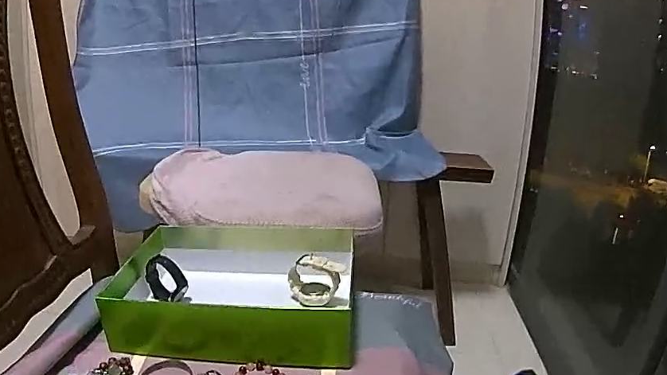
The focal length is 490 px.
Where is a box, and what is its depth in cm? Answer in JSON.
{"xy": [236, 313], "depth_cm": 48.2}
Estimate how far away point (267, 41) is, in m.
1.231
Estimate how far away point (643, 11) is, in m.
0.717
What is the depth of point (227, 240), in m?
0.680
